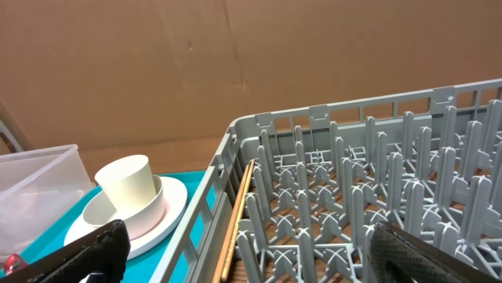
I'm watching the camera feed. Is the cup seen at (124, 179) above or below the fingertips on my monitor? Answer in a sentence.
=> The cup seen at (124, 179) appears above the fingertips in the picture.
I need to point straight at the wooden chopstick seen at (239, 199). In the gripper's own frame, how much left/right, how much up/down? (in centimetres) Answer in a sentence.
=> Aligning the claw with the wooden chopstick seen at (239, 199) in the gripper's frame takes 1.5cm to the left and 15.8cm down.
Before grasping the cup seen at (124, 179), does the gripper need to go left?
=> yes
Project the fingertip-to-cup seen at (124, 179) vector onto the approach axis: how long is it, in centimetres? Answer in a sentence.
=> The along-axis distance from the fingertips to the cup seen at (124, 179) works out to 22.6cm.
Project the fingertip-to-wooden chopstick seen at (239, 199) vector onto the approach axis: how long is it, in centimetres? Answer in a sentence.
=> Along the gripper's pointing direction, the wooden chopstick seen at (239, 199) lies ahead of the fingertips by 22.7cm.
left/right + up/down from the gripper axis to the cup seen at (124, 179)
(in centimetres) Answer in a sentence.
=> To center the cup seen at (124, 179) on the tool axis, the gripper moves 17.5cm to the left and 12.5cm down.
